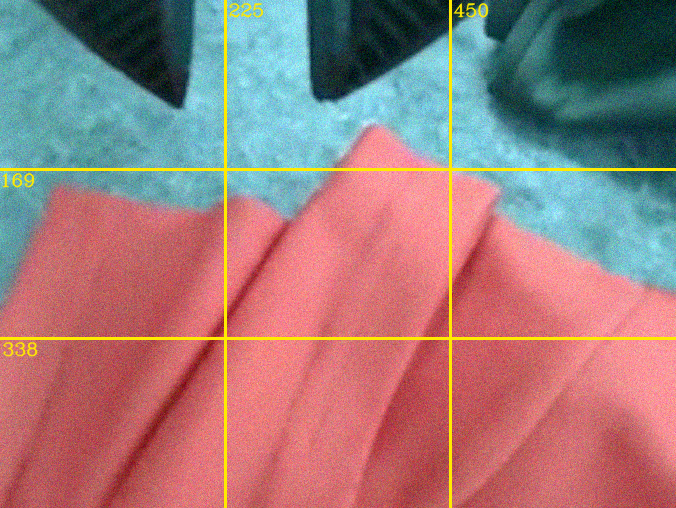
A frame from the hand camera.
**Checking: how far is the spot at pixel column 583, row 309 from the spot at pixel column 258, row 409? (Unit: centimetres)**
That's roughly 6.4 centimetres.

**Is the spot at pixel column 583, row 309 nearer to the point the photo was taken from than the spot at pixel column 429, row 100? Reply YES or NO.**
YES.

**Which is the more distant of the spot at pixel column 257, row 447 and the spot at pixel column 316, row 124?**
Looks like the spot at pixel column 316, row 124.

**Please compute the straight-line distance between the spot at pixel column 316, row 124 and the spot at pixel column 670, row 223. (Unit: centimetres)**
About 8.2 centimetres apart.

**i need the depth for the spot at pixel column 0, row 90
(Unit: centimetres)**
Depth: 19.0 centimetres.

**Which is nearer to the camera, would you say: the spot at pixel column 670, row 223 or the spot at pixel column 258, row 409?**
The spot at pixel column 258, row 409 is the nearer one.

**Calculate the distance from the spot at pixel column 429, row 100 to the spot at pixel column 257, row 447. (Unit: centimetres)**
It's about 9.4 centimetres.

